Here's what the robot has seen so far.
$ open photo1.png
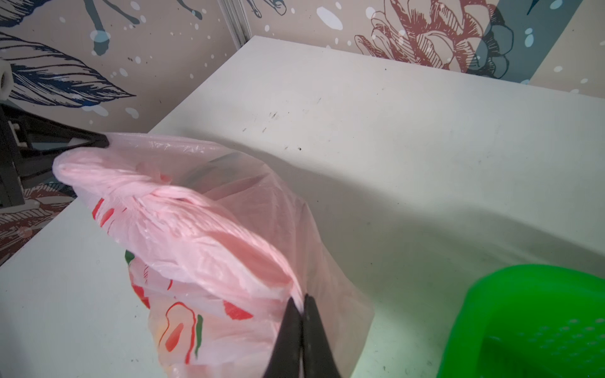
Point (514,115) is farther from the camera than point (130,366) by 7.0 cm.
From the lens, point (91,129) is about 43.1 cm away.
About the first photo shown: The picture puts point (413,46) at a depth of 40.2 cm.
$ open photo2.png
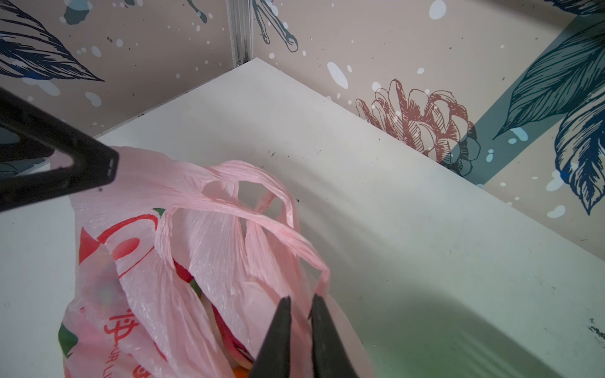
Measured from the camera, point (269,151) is 39.4 cm away.
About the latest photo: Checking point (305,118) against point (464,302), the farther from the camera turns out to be point (305,118).
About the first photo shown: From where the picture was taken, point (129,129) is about 48.3 cm away.
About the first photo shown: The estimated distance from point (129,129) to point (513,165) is 70.6 cm.
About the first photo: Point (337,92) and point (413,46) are 16.5 cm apart.
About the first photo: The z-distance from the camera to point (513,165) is 27.5 cm.
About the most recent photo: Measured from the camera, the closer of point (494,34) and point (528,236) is point (494,34).
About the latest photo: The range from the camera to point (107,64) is 37.5 cm.
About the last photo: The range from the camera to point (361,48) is 42.1 cm.
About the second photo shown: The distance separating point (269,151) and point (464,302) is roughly 37.0 cm.
